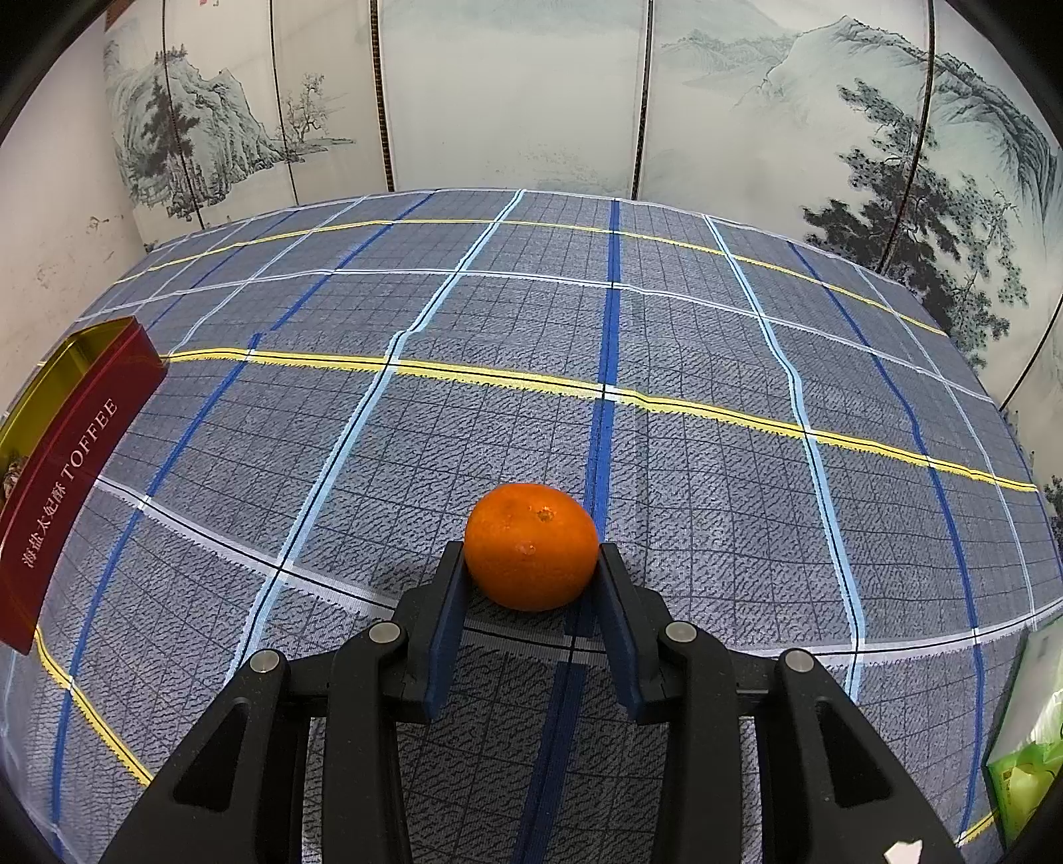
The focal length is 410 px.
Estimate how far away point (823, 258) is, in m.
0.34
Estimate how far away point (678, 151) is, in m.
0.54
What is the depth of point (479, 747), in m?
0.09
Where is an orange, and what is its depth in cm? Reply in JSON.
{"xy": [529, 538], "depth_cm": 10.0}
